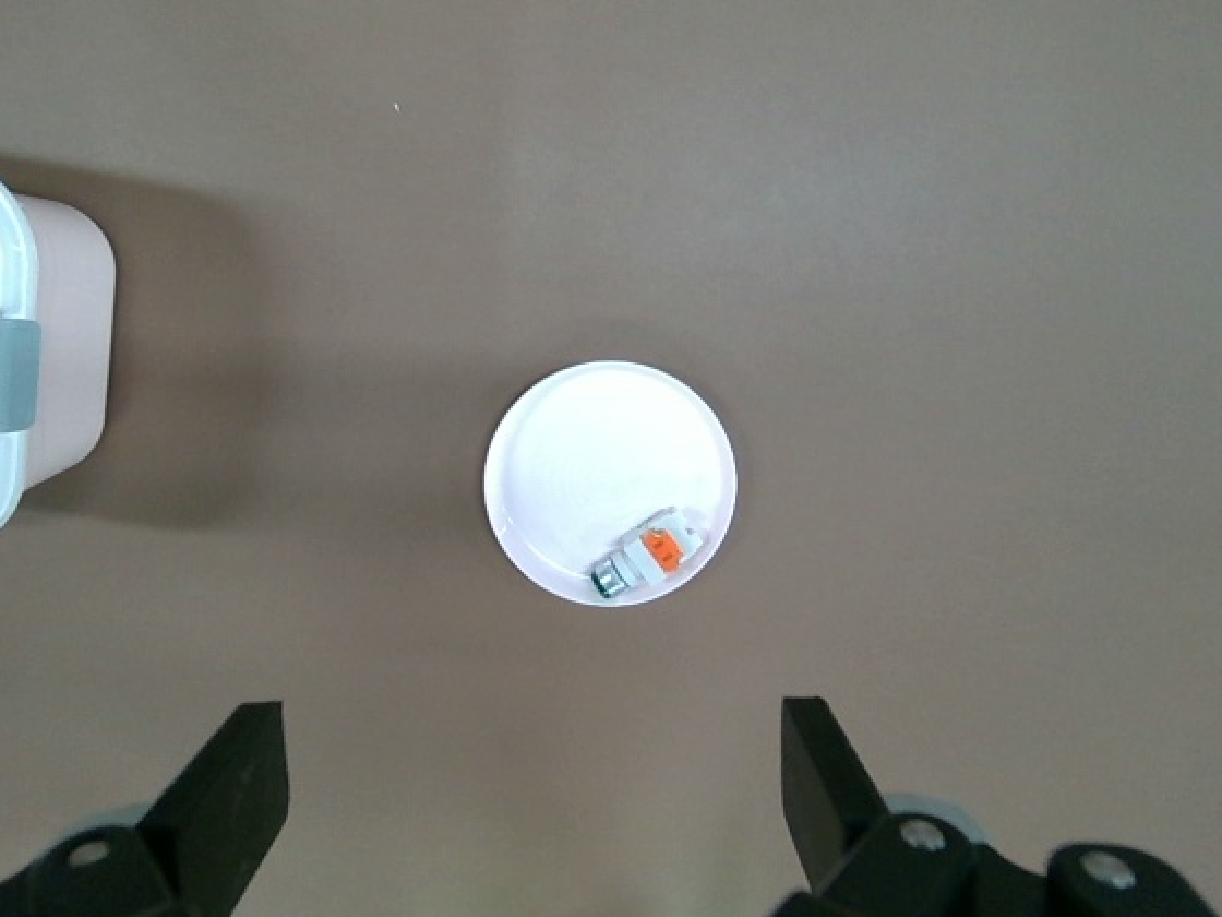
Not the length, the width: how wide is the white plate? The white plate is approximately 186 mm in width.
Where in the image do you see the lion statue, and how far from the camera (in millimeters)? This photo doesn't show any lion statue.
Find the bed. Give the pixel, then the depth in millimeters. I can't tell, because I don't see any bed.
